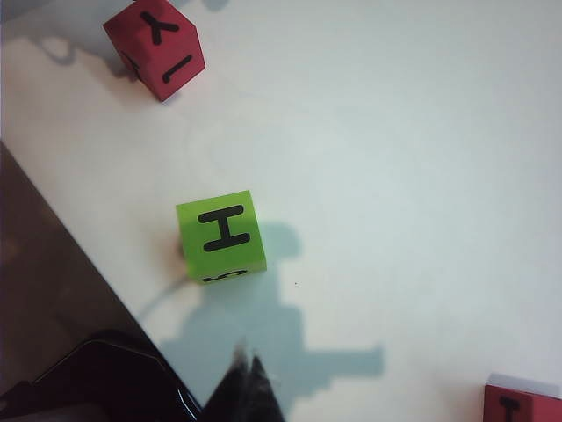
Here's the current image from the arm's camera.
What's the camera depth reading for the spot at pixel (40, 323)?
0.974 meters

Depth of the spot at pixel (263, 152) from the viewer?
0.335 meters

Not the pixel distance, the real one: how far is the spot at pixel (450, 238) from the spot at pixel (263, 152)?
0.167 meters

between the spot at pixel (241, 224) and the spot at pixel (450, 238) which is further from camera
The spot at pixel (450, 238)

